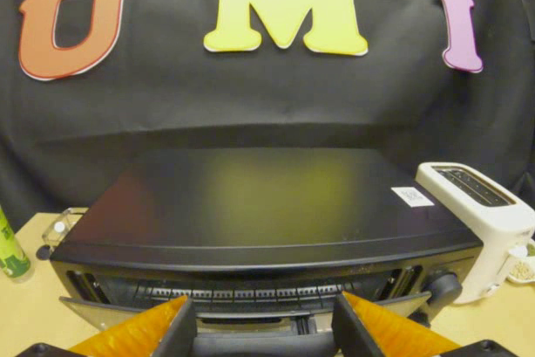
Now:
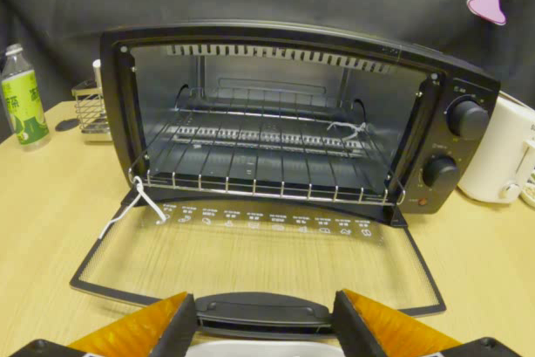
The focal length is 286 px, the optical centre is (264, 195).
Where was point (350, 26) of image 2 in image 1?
[322, 114]
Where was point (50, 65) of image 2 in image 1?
[21, 172]
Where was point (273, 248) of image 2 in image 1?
out of view
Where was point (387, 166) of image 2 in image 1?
hidden
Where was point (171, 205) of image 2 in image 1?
out of view
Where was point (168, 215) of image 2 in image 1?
out of view
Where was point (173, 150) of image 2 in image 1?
hidden
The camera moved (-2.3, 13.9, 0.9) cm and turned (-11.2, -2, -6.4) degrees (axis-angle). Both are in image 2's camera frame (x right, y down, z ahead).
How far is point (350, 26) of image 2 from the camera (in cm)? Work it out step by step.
In image 1: (322, 114)
Lens distortion: too large to triangulate
Estimated depth: about 48.9 cm
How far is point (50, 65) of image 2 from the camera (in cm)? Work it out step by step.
In image 1: (21, 172)
Lens distortion: too large to triangulate
Estimated depth: about 48.2 cm
